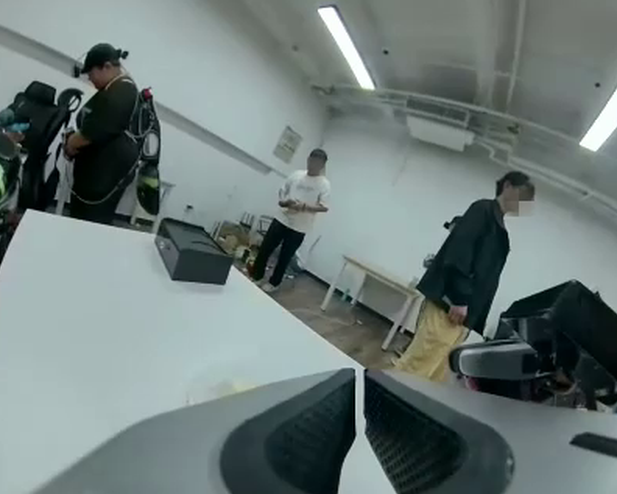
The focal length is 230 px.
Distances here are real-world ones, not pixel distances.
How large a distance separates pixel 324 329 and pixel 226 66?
3.382 meters

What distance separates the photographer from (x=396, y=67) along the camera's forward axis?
2.665 m

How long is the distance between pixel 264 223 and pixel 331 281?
1.518m

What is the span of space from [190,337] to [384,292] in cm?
317.5

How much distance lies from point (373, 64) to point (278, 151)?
201.5 centimetres

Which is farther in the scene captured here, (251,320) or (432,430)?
(251,320)

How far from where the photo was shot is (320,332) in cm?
223.4

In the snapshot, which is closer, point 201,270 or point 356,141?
point 201,270

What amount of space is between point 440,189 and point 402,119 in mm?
1385

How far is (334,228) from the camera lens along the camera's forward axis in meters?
3.863

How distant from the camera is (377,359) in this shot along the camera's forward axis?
2.047 meters

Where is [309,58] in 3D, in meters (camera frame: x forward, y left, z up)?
(3.058, 0.103, 2.832)

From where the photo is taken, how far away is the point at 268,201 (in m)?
4.316

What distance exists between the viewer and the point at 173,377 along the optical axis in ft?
0.877

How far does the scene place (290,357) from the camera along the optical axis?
1.360ft

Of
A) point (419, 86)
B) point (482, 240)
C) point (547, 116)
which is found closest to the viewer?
point (482, 240)

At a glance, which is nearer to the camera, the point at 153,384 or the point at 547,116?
the point at 153,384

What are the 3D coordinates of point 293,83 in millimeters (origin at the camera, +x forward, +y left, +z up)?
(3421, 327, 2618)

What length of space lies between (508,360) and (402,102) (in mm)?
3670

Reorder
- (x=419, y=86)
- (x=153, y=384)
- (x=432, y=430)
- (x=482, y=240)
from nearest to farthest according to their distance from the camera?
(x=432, y=430) → (x=153, y=384) → (x=482, y=240) → (x=419, y=86)

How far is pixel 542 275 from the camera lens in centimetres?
208.5

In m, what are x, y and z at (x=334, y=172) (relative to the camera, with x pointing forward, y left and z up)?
(4.054, -0.426, 1.326)

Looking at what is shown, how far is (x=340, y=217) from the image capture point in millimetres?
3830
